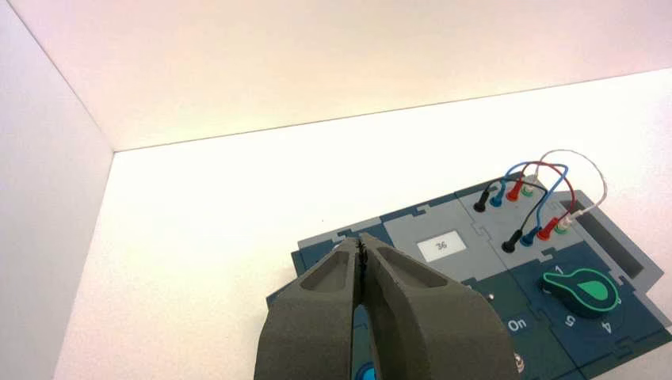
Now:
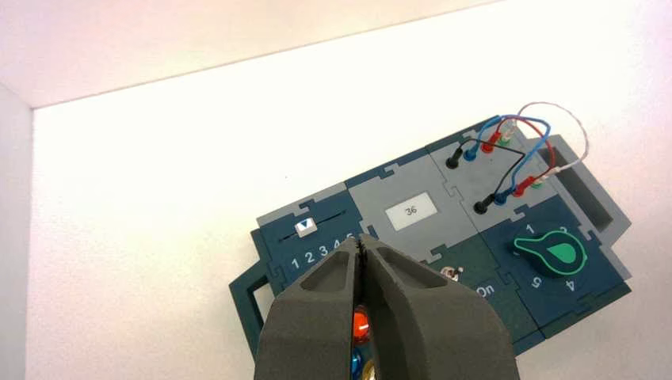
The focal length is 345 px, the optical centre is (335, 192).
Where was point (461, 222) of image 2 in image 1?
[490, 259]
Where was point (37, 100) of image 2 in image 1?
[119, 145]
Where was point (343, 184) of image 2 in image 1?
[378, 218]
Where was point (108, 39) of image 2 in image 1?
[190, 99]
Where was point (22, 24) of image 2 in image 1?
[132, 83]
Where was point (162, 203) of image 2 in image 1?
[208, 235]
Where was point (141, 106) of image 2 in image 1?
[203, 155]
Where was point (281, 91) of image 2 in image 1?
[324, 150]
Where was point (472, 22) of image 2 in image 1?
[494, 106]
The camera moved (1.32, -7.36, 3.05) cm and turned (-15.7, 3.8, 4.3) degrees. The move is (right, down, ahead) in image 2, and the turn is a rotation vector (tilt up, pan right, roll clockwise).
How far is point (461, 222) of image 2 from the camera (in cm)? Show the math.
Same point in image 1: (490, 259)
Lens distortion: small
Without the rotation = (490, 259) rotated by (15.7, -3.8, -4.3) degrees = (463, 153)
Parallax in y = 153 - 222 = -69 px
Pixels from centre = 153 - 192 = -39 px
Depth = (focal length * move down - pixels from centre * move ahead) / parallax = (345 * (-7.36) - (-39) * 3.05) / (-69) = (-2539.2 - (-118.95)) / (-69) = -2420.25 / (-69) = 35.1 cm
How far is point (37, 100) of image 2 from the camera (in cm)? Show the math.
Same point in image 1: (119, 145)
Lens distortion: small
Without the rotation = (119, 145) rotated by (15.7, -3.8, -4.3) degrees = (60, 58)
Parallax in y = 58 - 100 = -42 px
Pixels from centre = 58 - 192 = -134 px
Depth = (focal length * move down - pixels from centre * move ahead) / parallax = (345 * (-7.36) - (-134) * 3.05) / (-42) = (-2539.2 - (-408.7)) / (-42) = -2130.5 / (-42) = 50.7 cm
